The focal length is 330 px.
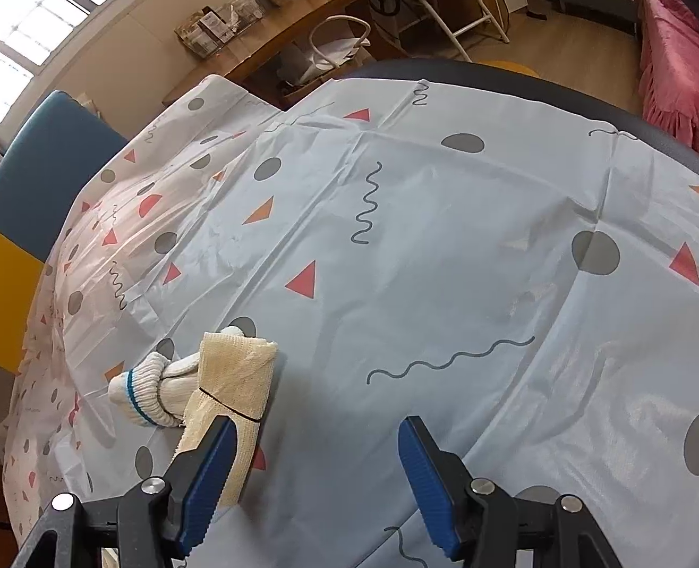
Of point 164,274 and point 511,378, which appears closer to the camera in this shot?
point 511,378

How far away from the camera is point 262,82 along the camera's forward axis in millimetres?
700

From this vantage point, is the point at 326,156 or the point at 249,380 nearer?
the point at 249,380

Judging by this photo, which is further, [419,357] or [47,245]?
[47,245]

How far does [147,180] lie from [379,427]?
50.3cm

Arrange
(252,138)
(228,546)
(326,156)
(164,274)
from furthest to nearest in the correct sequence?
(252,138)
(164,274)
(326,156)
(228,546)

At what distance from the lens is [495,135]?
20.6 centimetres

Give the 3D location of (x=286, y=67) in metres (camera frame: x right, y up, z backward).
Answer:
(-0.140, 0.555, -0.683)

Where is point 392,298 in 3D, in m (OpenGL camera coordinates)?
(0.024, -0.008, -0.185)

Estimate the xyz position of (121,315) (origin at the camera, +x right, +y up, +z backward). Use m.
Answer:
(-0.241, -0.025, -0.286)

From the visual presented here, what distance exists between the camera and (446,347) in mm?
159

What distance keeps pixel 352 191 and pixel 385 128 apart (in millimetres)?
71

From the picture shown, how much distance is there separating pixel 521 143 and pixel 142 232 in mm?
394

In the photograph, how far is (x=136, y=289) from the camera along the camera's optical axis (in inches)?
11.85

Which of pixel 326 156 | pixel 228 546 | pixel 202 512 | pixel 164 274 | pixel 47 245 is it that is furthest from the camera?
pixel 47 245

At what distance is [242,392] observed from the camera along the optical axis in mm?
169

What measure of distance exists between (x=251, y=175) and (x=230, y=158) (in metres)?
0.098

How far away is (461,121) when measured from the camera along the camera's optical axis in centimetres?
22.6

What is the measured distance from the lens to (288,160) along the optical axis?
0.292 meters

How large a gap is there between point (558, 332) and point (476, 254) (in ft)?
0.204

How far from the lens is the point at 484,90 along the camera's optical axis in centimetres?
23.4

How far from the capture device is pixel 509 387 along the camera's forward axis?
136 mm

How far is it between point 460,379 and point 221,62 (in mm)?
883
